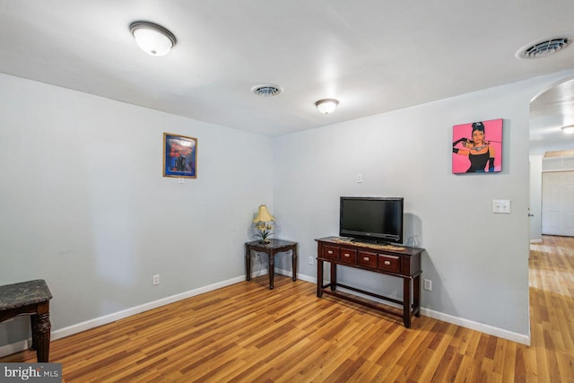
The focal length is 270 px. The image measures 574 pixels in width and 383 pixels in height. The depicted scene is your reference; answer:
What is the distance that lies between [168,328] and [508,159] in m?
3.60

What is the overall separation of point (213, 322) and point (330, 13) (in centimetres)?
286

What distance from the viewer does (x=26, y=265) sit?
7.61ft

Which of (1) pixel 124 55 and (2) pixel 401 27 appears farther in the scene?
(1) pixel 124 55

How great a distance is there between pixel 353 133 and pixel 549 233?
880 centimetres

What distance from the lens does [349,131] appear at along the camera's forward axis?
359 cm

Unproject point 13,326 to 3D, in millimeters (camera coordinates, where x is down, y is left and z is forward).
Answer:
(1119, 2272, 2230)

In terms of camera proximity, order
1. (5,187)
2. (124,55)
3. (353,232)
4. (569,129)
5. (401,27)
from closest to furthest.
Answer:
(401,27) < (124,55) < (5,187) < (353,232) < (569,129)

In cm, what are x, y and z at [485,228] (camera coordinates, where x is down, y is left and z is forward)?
(35, -189, 255)

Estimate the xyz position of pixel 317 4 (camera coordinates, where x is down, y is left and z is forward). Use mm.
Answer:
(-982, -162, 1404)

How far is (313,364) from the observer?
2.09 metres

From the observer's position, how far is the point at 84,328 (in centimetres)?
259

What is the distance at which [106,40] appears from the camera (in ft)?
5.62

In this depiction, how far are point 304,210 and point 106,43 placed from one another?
3.05m

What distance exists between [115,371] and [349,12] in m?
2.87

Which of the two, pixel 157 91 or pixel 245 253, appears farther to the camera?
pixel 245 253

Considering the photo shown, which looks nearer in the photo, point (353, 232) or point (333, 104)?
point (333, 104)

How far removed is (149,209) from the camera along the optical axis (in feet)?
10.2

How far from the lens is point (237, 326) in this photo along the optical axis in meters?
2.70

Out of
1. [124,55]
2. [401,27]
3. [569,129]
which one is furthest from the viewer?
[569,129]

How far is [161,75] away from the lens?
2238 millimetres

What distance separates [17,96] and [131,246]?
1.67m

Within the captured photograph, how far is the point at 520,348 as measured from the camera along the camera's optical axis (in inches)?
89.8
